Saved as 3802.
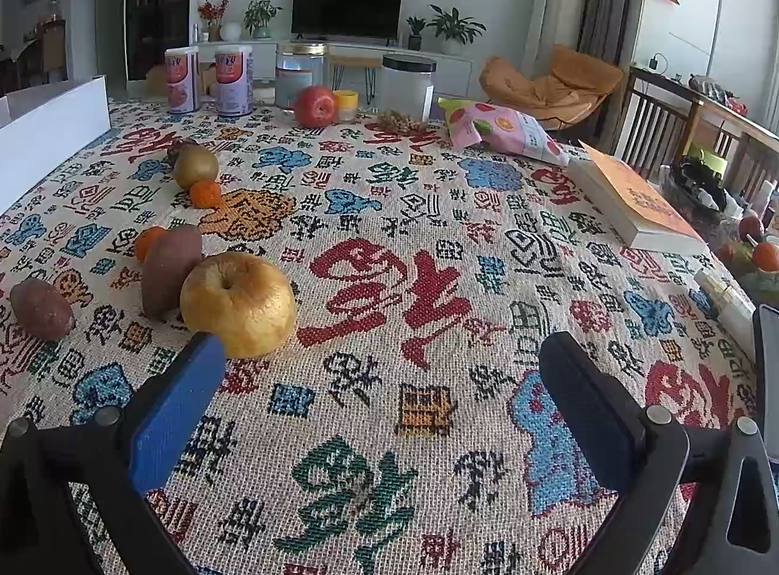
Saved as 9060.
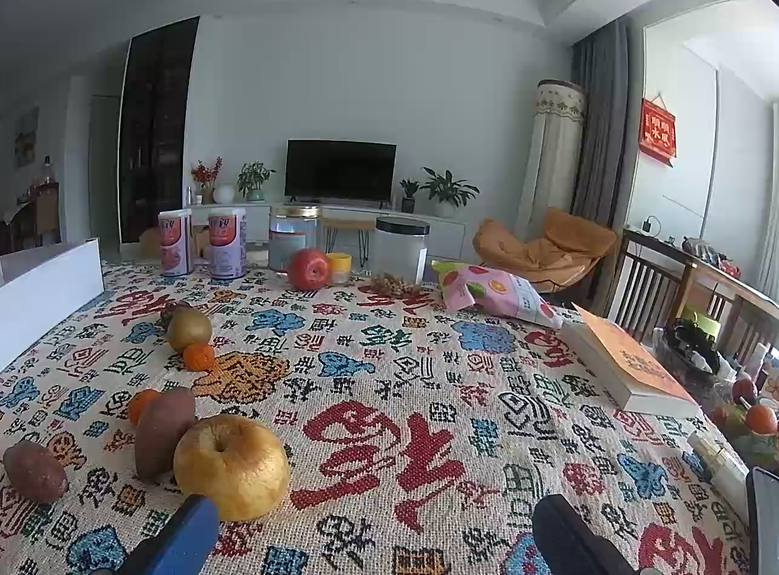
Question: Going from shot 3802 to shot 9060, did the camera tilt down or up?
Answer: Up.

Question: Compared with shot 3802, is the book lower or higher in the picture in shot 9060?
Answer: Lower.

